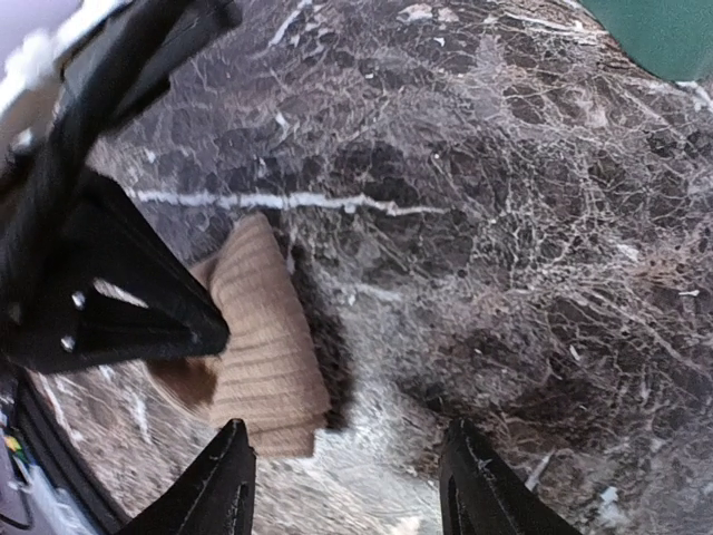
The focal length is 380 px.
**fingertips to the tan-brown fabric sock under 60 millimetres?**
Yes

